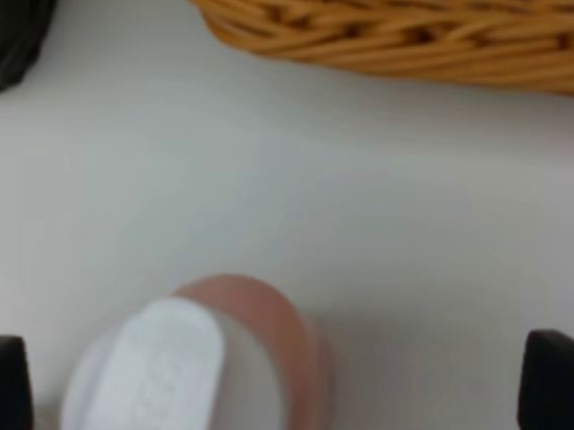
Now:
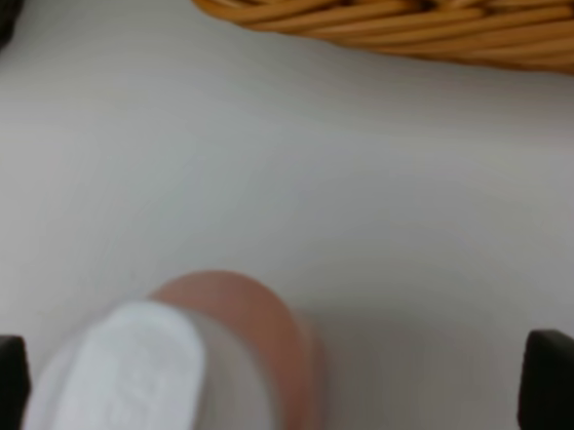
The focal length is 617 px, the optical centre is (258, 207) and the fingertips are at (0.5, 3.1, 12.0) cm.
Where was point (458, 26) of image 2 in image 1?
[453, 56]
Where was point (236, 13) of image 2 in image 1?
[251, 43]
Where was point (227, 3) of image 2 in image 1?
[243, 35]
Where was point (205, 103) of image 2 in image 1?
[220, 121]
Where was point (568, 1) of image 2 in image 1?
[555, 34]
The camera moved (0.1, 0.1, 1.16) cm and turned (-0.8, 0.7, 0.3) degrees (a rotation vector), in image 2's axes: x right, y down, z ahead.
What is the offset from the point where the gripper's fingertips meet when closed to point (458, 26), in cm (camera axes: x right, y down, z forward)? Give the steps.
In image 1: (453, 56)
Lens distortion: small
Corrected for the turn = (453, 56) rotated by (0.8, -0.7, -0.3) degrees = (445, 46)
Disparity in y = 46 − 26 = 20 px
Pixels from centre = 46 − 207 = -161 px
Depth = (focal length × move down − pixels from centre × move ahead) / disparity = (617 × 0.1 − (-161) × 1.16) / 20 = (61.7 − (-186.76)) / 20 = 248.46 / 20 = 12.4 cm
Right of the camera = (x − centre x) × depth / focal length = (458 − 258) × 12.4 / 617 = 4.0 cm
Down from the camera = (y − centre y) × depth / focal length = (26 − 207) × 12.4 / 617 = -3.6 cm
From the fingertips = (right, down, depth) − fingertips = (4.0, -3.6, 12.4) − (0.5, 3.1, 12.0) = (3.5, -6.7, 0.4) cm
Between the fingers? no
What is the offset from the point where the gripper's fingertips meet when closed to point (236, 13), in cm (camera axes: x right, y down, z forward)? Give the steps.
In image 1: (251, 43)
Lens distortion: small
Corrected for the turn = (251, 43) rotated by (0.8, -0.7, -0.3) degrees = (243, 34)
Disparity in y = 34 − 13 = 21 px
Pixels from centre = 34 − 207 = -173 px
Depth = (focal length × move down − pixels from centre × move ahead) / disparity = (617 × 0.1 − (-173) × 1.16) / 21 = (61.7 − (-200.68)) / 21 = 262.38 / 21 = 12.5 cm
Right of the camera = (x − centre x) × depth / focal length = (236 − 258) × 12.5 / 617 = -0.4 cm
Down from the camera = (y − centre y) × depth / focal length = (13 − 207) × 12.5 / 617 = -3.9 cm
From the fingertips = (right, down, depth) − fingertips = (-0.4, -3.9, 12.5) − (0.5, 3.1, 12.0) = (-0.9, -7.0, 0.5) cm
Between the fingers? no
